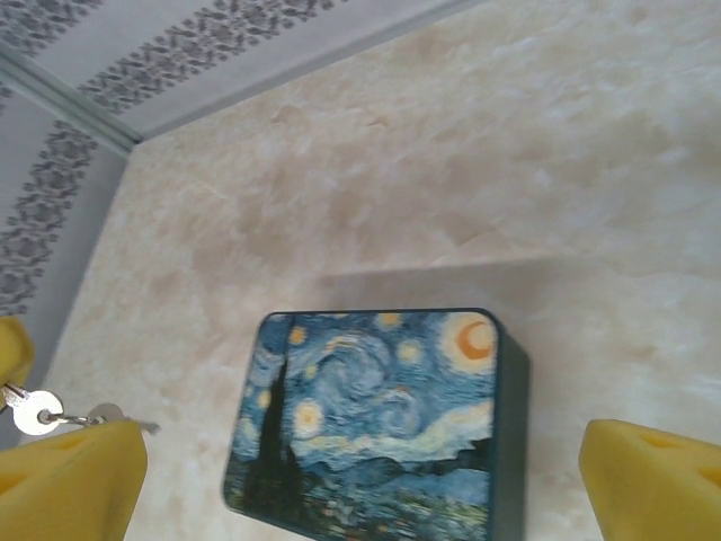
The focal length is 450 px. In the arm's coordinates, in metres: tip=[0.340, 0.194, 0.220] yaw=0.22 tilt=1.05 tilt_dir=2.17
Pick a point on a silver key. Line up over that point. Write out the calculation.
Silver key: pixel (34, 405)
Going straight down, the gripper lands at: (566, 481)
Gap right in the picture ≈ -0.141 m
Gap up in the picture ≈ 0.022 m
Picture right, in the arm's axes = (cos(yaw), sin(yaw)) = (cos(0.22), sin(0.22)) = (0.976, 0.218)
Picture up, in the arm's axes = (-sin(yaw), cos(yaw)) = (-0.218, 0.976)
Move = gap right × picture right + gap up × picture up = -0.141 × (0.976, 0.218) + 0.022 × (-0.218, 0.976) = (-0.142, -0.009) m
Goal = tip + move = (0.340, 0.194) + (-0.142, -0.009) = (0.198, 0.185) m
Length of the move = √((-0.142)² + (-0.009)²) = 0.142 m
Already lined up (within 0.02 m)? 0.142 ≥ 0.02, so no
